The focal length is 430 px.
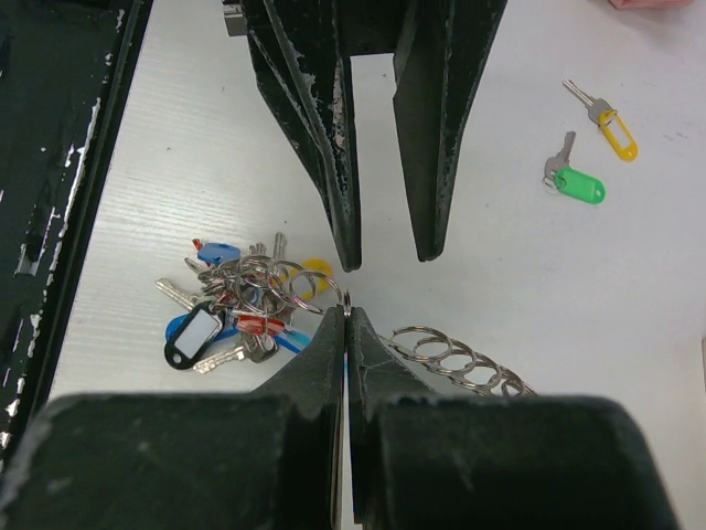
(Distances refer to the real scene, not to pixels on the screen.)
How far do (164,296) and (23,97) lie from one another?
15.4 cm

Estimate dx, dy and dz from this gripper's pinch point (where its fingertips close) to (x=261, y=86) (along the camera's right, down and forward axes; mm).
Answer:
(-30, -79, 0)

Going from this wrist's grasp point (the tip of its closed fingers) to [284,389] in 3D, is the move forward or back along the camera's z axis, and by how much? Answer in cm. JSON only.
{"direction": "back", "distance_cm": 7.1}

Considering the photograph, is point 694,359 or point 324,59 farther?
point 694,359

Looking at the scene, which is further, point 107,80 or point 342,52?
point 107,80

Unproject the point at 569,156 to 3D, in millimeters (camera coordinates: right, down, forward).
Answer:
(181, -92, 356)

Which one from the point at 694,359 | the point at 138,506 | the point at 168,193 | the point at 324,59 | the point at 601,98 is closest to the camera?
the point at 138,506

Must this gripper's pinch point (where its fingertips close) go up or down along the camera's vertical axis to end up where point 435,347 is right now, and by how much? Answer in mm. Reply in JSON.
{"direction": "down", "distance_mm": 40}

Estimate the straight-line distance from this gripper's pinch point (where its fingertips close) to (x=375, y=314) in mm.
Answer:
149

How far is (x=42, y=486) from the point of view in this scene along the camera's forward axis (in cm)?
3.0

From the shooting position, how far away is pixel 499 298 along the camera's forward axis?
0.319m

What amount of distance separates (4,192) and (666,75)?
54.0cm

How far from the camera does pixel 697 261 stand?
0.366 metres

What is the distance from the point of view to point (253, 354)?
0.883ft

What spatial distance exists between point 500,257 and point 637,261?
126 millimetres

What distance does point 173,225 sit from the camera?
0.914 feet

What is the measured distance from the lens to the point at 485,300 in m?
0.316

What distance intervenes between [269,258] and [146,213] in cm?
8.5

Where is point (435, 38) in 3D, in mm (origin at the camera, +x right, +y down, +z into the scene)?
(21, -58, 108)

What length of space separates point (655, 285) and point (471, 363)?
7.21 inches

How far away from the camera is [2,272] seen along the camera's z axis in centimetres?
25.1

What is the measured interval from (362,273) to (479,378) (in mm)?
113

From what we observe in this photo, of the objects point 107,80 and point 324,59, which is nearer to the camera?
point 324,59

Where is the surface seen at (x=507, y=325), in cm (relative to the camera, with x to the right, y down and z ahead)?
(11.4, 4.3, 31.6)

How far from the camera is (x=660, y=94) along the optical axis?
39.2 centimetres

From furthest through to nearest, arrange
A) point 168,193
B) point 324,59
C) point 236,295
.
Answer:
point 168,193, point 236,295, point 324,59

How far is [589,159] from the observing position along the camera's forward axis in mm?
361
